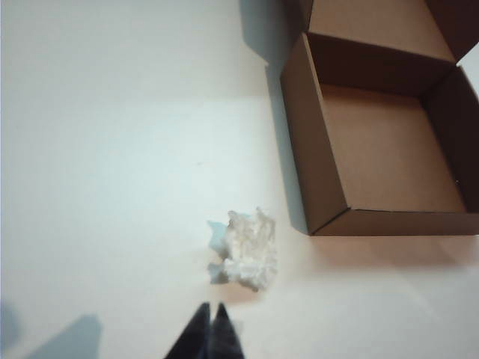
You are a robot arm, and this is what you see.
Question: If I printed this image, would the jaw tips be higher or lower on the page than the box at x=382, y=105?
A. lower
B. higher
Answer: A. lower

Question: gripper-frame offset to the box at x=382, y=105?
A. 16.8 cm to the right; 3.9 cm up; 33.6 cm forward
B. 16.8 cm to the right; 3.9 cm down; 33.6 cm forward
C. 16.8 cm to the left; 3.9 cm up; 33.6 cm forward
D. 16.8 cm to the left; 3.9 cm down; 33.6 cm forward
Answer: B. 16.8 cm to the right; 3.9 cm down; 33.6 cm forward

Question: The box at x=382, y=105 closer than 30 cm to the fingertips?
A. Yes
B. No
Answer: B. No

